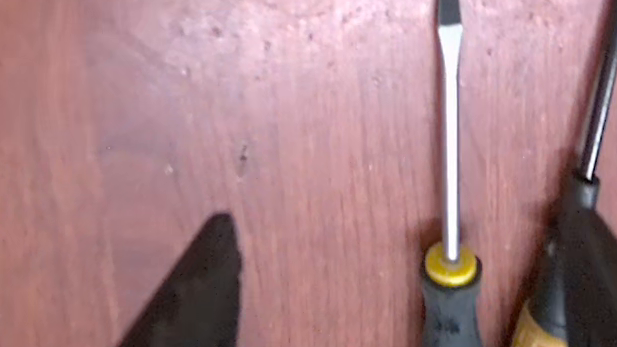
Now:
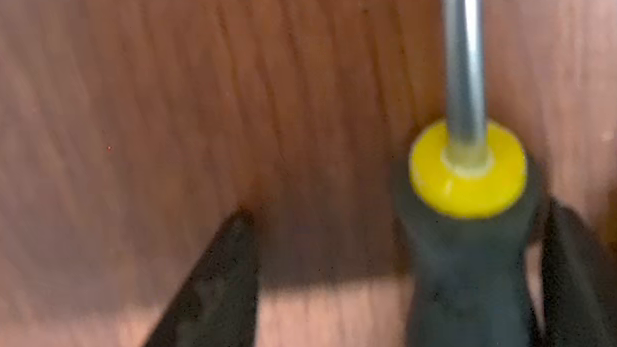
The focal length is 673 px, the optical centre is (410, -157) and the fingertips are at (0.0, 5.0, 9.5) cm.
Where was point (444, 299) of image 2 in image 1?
[440, 328]
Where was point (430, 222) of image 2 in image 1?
[437, 290]
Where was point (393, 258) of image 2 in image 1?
[407, 318]
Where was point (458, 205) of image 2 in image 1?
[449, 281]
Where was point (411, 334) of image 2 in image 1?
[425, 345]
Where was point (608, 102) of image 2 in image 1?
[508, 230]
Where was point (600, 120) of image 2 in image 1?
[504, 239]
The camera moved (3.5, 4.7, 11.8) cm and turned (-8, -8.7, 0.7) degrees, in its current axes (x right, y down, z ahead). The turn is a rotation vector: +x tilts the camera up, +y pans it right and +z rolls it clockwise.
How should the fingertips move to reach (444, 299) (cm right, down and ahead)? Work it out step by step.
In image 1: (440, 328)
Lens distortion: small
Without the rotation = (440, 328) rotated by (8, 8.7, -0.7) degrees = (542, 204)
Shift in x = 542 - 444 = 98 px
Pixels from centre = 542 - 410 = 132 px
Depth = (focal length * move right - pixels from centre * move ahead) / shift = (673 * 3.5 - 132 * 11.8) / 98 = (2355.5 - 1557.6) / 98 = 797.9 / 98 = 8.1 cm
Right of the camera: about 0.4 cm
Down from the camera: about 5.2 cm
Offset = (right, down, depth) - fingertips = (0.4, 5.2, 8.1) - (0.0, 5.0, 9.5) = (0.4, 0.2, -1.4) cm
Is that point where the fingertips would close? yes
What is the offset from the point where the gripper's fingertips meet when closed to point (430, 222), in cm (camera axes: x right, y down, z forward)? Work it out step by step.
In image 1: (437, 290)
Lens distortion: small
Without the rotation = (437, 290) rotated by (8, 8.7, -0.7) degrees = (539, 171)
Shift in x = 539 - 430 = 109 px
Pixels from centre = 539 - 410 = 129 px
Depth = (focal length * move right - pixels from centre * move ahead) / shift = (673 * 3.5 - 129 * 11.8) / 109 = (2355.5 - 1522.2) / 109 = 833.3 / 109 = 7.6 cm
Right of the camera: about 0.2 cm
Down from the camera: about 4.0 cm
Offset = (right, down, depth) - fingertips = (0.2, 4.0, 7.6) - (0.0, 5.0, 9.5) = (0.2, -1.0, -1.9) cm
Is that point where the fingertips would close? maybe
